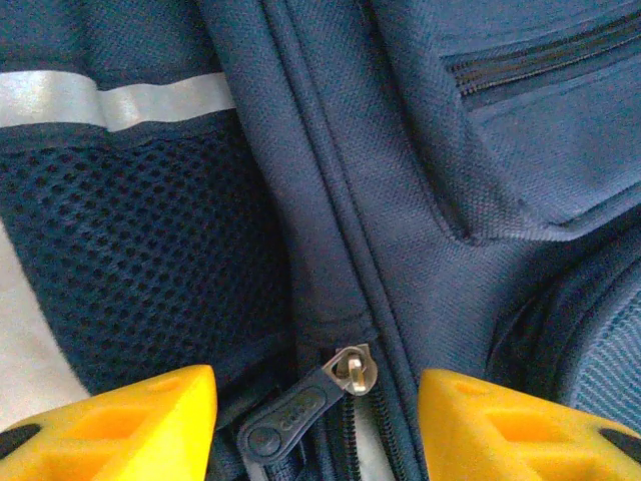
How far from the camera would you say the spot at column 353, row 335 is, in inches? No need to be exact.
It's about 4in away.
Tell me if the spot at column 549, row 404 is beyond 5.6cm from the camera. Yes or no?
yes
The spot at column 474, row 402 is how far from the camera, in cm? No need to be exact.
The spot at column 474, row 402 sits about 7cm away.
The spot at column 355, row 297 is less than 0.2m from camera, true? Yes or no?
yes
